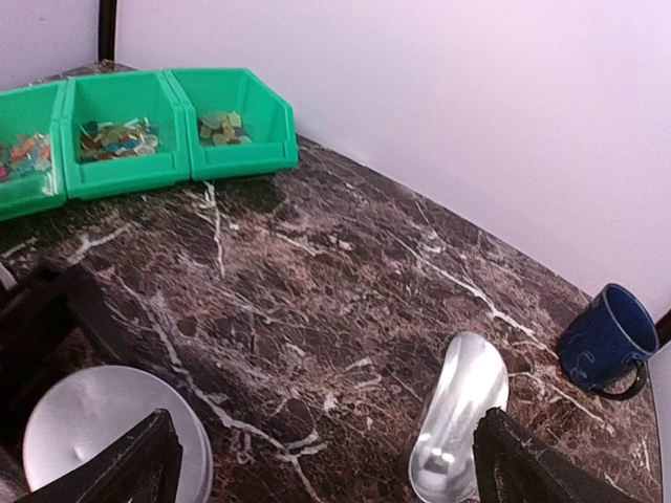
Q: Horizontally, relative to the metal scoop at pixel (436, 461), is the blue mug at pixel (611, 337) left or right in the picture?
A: right
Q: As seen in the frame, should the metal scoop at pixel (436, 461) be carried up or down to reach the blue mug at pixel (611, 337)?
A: up
